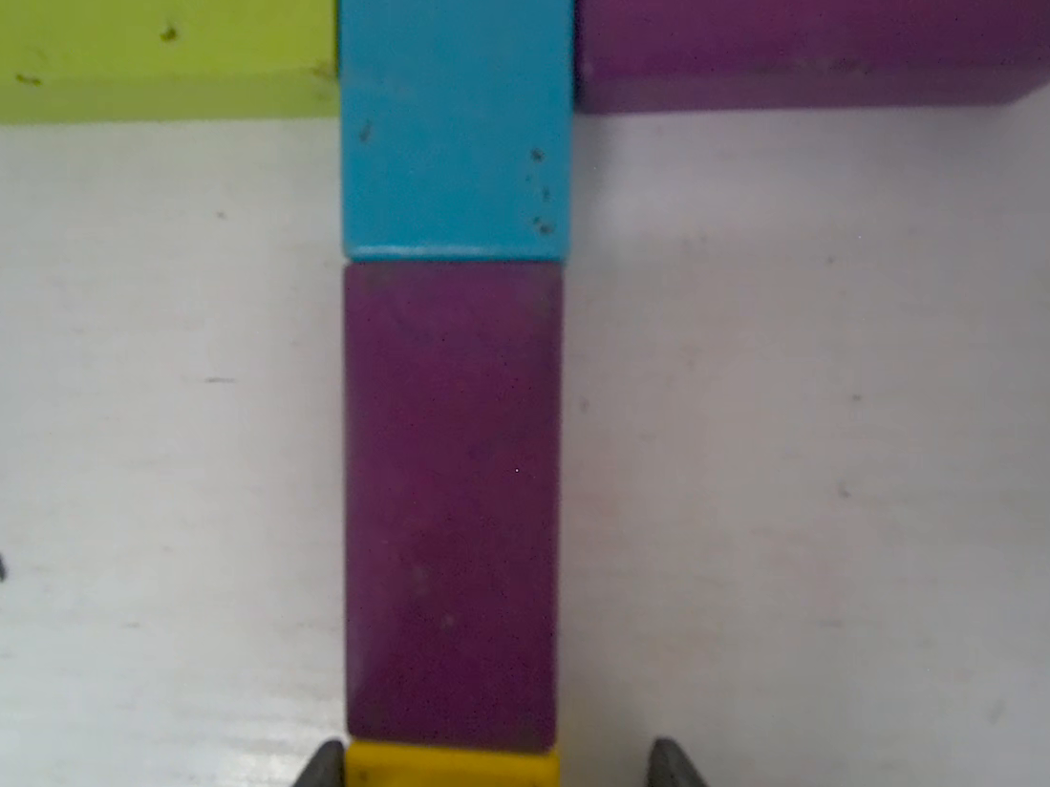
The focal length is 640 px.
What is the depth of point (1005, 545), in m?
0.089
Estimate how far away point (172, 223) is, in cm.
9.6
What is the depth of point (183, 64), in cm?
8.1
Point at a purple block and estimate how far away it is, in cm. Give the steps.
Position in the image: (451, 329)
Edge pixels: (347, 505), (557, 507)
Span in pixels = √((557 - 347)² + (507 - 505)²) = 210 px
Real span ≈ 2.7 cm
Depth = focal length × real span / span in pixels = 640 × 2.7 / 210 = 8.2 cm
